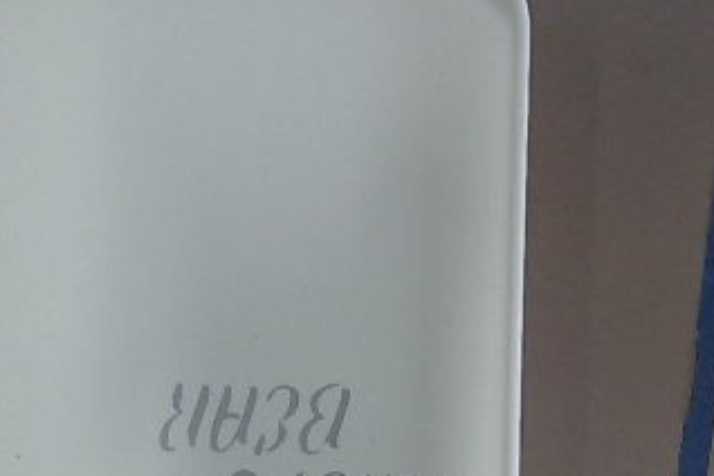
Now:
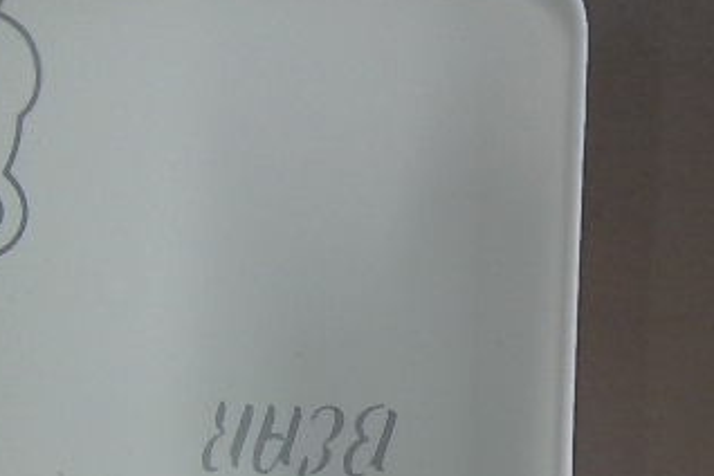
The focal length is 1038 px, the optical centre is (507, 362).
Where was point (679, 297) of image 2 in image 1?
[618, 278]
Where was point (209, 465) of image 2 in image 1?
[167, 445]
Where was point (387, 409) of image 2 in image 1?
[341, 388]
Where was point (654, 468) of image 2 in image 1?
[596, 440]
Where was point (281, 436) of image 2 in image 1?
[238, 416]
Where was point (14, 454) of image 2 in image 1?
out of view
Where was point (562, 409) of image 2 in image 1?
[509, 386]
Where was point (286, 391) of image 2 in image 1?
[239, 372]
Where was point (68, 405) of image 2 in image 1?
[24, 388]
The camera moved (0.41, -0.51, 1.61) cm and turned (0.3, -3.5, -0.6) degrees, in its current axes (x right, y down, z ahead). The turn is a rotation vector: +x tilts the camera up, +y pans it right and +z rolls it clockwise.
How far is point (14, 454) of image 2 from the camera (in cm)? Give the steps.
Same point in image 1: out of view, so can't triangulate
Depth by eye ≈ 35.8 cm
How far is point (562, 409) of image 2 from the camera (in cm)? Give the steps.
Same point in image 1: (509, 386)
Lens distortion: small
With the camera's turn undone = (509, 386) rotated by (-0.3, 3.5, 0.6) degrees = (572, 392)
Shift in y = 392 − 409 = -17 px
Pixels from centre = 392 − 362 = 30 px
Depth = (focal length × move down − pixels from centre × move ahead) ÷ shift = (1038 × (-0.51) − 30 × 1.61) ÷ (-17) = (-529.38 − 48.3) ÷ (-17) = -577.68 ÷ (-17) = 34.0 cm
